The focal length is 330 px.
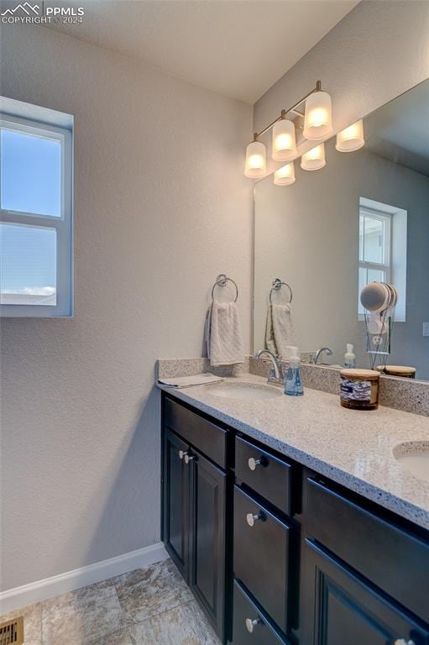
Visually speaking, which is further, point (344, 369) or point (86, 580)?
point (86, 580)

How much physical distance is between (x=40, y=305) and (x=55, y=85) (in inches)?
37.4

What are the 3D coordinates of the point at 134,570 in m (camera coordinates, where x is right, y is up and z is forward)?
(-0.38, -1.18, 1.59)

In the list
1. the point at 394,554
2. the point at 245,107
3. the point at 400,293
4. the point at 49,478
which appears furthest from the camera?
the point at 245,107

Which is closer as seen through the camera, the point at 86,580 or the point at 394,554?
the point at 394,554

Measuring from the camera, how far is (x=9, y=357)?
1366 mm

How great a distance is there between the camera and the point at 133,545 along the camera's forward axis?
63.4 inches

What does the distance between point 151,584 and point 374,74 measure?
7.55 ft

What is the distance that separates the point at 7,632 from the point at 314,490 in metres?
1.37

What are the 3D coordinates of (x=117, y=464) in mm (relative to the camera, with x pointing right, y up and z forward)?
(-457, -673, 1581)

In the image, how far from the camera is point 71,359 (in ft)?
4.84

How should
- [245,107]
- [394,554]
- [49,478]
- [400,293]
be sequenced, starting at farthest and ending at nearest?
[245,107]
[49,478]
[400,293]
[394,554]

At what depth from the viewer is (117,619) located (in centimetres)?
132

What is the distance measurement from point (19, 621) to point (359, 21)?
269cm

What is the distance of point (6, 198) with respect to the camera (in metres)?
1.46

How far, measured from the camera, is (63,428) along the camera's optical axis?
4.82ft

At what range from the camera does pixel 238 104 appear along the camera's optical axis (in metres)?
1.86

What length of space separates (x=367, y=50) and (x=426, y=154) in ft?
1.72

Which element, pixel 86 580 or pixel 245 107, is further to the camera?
pixel 245 107

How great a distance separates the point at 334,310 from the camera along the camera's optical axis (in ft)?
4.79

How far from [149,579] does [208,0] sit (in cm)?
246

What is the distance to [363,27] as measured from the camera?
129 centimetres

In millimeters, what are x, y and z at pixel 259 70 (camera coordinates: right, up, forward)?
(222, 1236, 1638)
